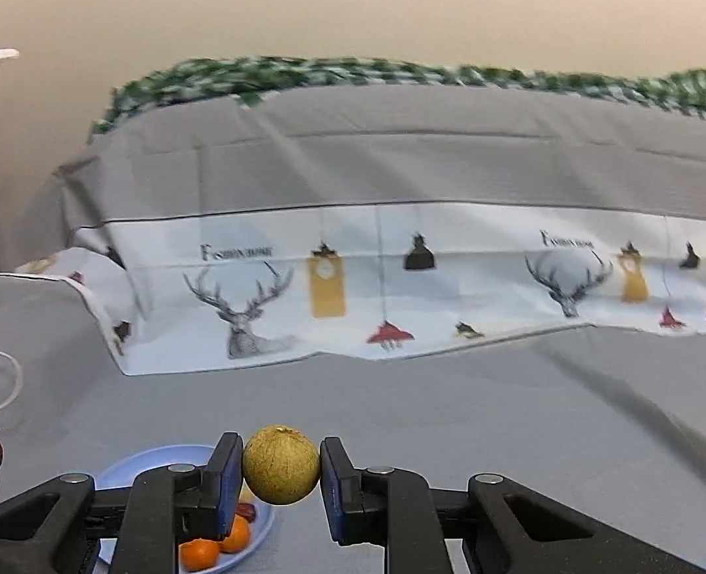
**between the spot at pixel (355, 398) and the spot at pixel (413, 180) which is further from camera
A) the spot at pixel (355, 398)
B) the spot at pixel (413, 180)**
B

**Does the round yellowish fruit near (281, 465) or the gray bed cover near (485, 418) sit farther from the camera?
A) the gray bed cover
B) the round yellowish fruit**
A

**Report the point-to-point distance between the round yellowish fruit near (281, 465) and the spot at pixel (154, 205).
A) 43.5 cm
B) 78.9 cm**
B

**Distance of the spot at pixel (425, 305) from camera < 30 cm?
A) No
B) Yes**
A

